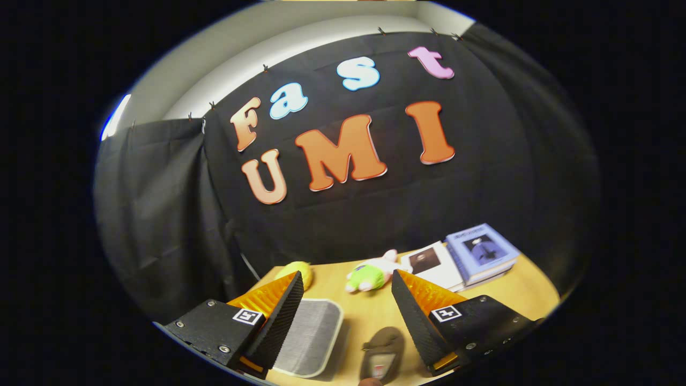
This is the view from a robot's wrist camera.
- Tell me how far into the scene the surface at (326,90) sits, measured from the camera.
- It's 66.0cm away.
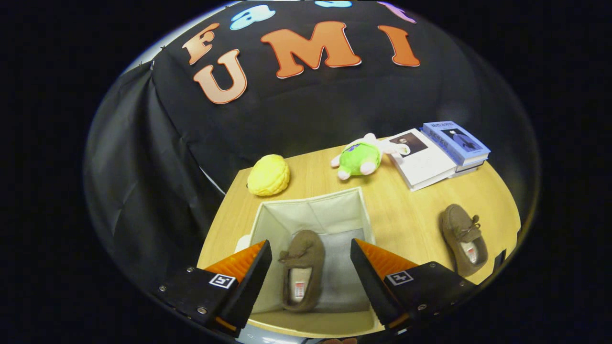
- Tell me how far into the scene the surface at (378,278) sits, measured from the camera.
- It's 7.3cm away.
